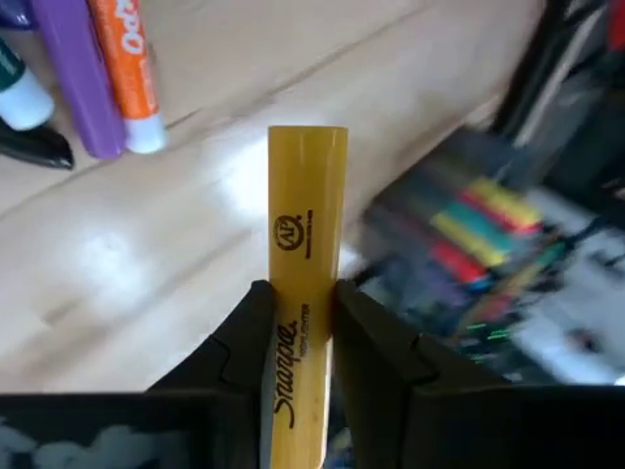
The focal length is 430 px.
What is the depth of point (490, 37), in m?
0.38
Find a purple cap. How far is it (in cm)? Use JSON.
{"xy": [70, 30], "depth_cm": 14.1}
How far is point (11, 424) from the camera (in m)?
0.04
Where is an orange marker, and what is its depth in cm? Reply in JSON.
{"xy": [125, 72], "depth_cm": 16.2}
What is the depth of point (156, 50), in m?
0.18
